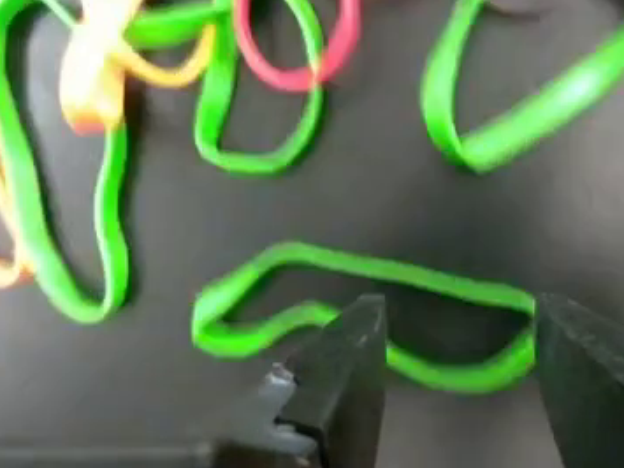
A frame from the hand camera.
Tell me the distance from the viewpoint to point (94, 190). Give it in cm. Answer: 14.0 cm
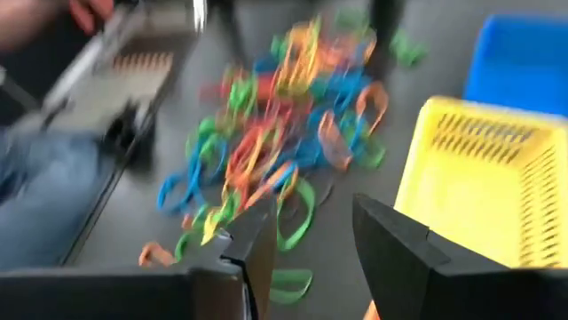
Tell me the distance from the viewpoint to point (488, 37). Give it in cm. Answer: 34.3 cm
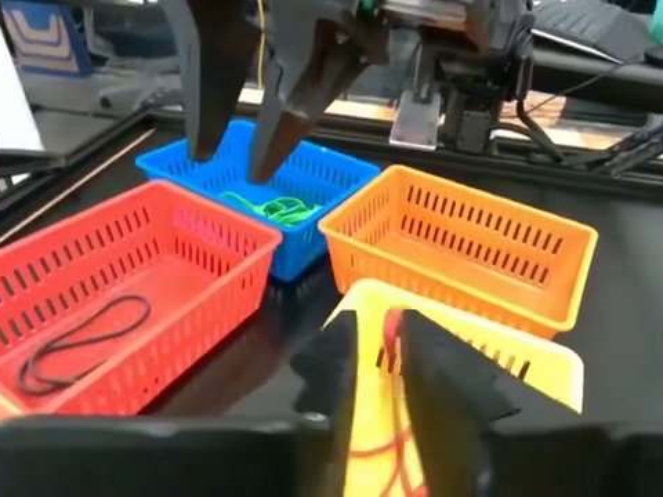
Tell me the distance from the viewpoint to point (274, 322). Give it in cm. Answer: 28.8 cm
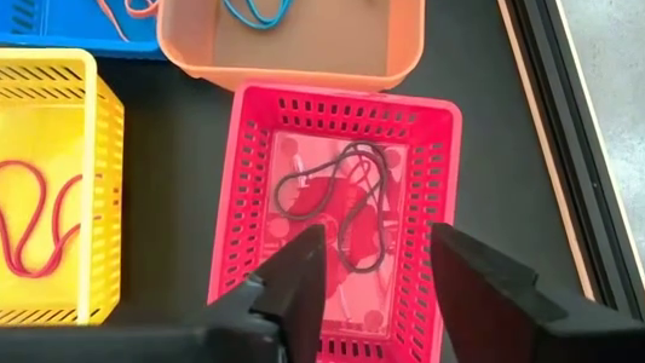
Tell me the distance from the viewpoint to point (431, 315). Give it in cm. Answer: 19.4 cm
